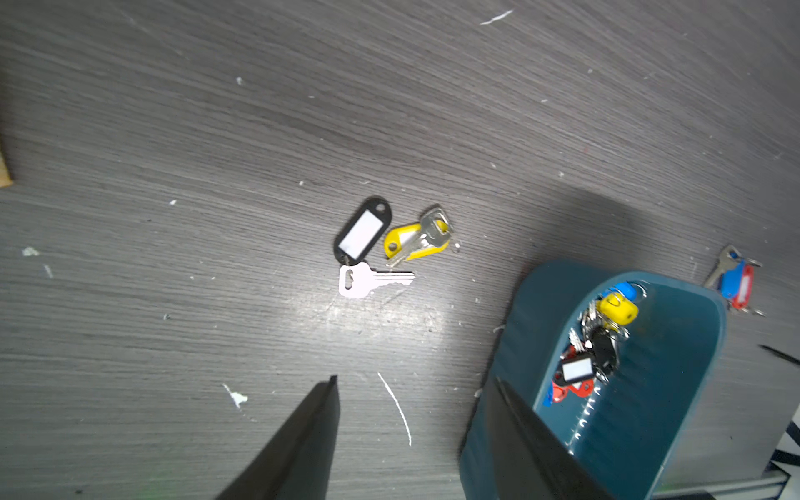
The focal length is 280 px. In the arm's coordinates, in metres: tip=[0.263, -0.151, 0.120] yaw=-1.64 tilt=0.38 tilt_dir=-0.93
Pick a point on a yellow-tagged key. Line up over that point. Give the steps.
Yellow-tagged key: at (401, 235)
Going straight down, the gripper lands at: (360, 285)
Error right in the picture: about 0.030 m
Error up in the picture: about 0.032 m
Picture right, in the arm's axes = (cos(yaw), sin(yaw)) = (cos(-1.64), sin(-1.64)) = (-0.069, -0.998)
Picture up, in the arm's axes = (-sin(yaw), cos(yaw)) = (0.998, -0.069)
Move = error right * picture right + error up * picture up = 0.030 * (-0.069, -0.998) + 0.032 * (0.998, -0.069) = (0.030, -0.032) m
New position = tip + move = (0.263, -0.151) + (0.030, -0.032) = (0.293, -0.183) m
Length of the move = sqrt(0.030^2 + (-0.032)^2) = 0.044 m
Lined up to begin with (within 0.02 m)? 0.044 >= 0.02, so no
